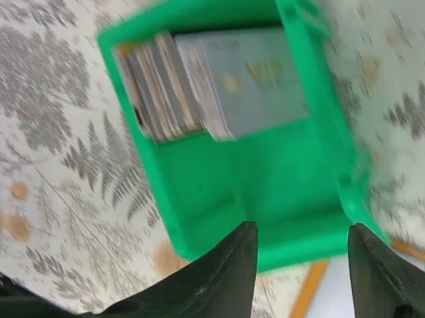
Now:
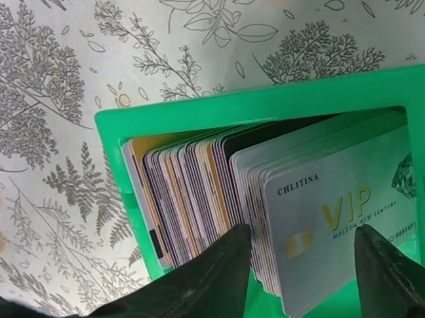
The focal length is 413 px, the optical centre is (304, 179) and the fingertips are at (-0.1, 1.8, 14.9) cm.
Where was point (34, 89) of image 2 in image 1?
[55, 89]
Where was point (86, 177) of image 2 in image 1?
[91, 149]
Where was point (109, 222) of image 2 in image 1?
[111, 185]
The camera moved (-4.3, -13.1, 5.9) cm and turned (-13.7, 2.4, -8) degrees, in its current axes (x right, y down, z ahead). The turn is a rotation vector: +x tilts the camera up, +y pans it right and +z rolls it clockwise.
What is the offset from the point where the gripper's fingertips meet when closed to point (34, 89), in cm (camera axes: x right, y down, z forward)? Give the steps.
In image 1: (55, 89)
Lens distortion: small
Without the rotation = (55, 89) rotated by (13.7, -2.4, 8) degrees = (29, -68)
Disparity in y = -68 - 89 = -157 px
Pixels from centre = -68 - 179 = -247 px
Depth = (focal length * move down - pixels from centre * move ahead) / disparity = (413 * (-13.1) - (-247) * 5.9) / (-157) = (-5410.3 - (-1457.3)) / (-157) = -3953 / (-157) = 25.2 cm
Right of the camera ~ -16.7 cm
Down from the camera ~ -5.6 cm
From the fingertips = (right, down, depth) - fingertips = (-16.7, -5.6, 25.2) - (-0.1, 1.8, 14.9) = (-16.6, -7.4, 10.3) cm
If I closed now, would that point be between the fingertips? no
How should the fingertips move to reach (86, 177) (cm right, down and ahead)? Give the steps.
In image 1: (91, 149)
Lens distortion: small
Without the rotation = (91, 149) rotated by (13.7, -2.4, 8) degrees = (69, 10)
Disparity in y = 10 - 177 = -167 px
Pixels from centre = 10 - 179 = -169 px
Depth = (focal length * move down - pixels from centre * move ahead) / disparity = (413 * (-13.1) - (-169) * 5.9) / (-167) = (-5410.3 - (-997.1)) / (-167) = -4413.2 / (-167) = 26.4 cm
Right of the camera ~ -14.1 cm
Down from the camera ~ -0.2 cm
From the fingertips = (right, down, depth) - fingertips = (-14.1, -0.2, 26.4) - (-0.1, 1.8, 14.9) = (-14.0, -2.0, 11.5) cm
If I closed now, would that point be between the fingertips? no
